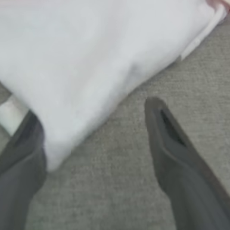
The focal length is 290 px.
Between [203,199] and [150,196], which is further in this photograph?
[150,196]

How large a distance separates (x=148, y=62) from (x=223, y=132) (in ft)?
0.149

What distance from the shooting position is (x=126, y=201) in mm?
106

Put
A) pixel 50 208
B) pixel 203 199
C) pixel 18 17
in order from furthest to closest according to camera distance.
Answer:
pixel 18 17
pixel 50 208
pixel 203 199

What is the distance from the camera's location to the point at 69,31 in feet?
0.393

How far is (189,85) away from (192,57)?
0.018 m

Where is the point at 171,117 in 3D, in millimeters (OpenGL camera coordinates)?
(18, -1, -94)

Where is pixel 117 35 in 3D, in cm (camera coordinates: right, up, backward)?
(0.1, 3.2, -11.7)

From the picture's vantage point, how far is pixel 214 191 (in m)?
0.072

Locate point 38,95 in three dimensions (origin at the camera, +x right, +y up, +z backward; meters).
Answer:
(-0.028, 0.007, -0.104)

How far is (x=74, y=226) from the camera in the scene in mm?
98

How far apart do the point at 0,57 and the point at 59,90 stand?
2.8 cm

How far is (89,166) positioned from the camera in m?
0.108

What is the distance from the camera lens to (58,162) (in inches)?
3.94

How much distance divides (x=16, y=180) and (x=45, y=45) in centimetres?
6.0

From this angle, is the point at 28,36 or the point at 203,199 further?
the point at 28,36

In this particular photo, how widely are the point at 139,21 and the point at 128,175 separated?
0.063 metres

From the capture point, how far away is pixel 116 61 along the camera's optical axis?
0.111 m

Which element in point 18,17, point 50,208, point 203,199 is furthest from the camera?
point 18,17

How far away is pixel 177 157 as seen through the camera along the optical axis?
82 mm

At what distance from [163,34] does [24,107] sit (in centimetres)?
6.4

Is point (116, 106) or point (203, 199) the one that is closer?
point (203, 199)

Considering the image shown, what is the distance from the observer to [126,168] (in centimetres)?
11.1
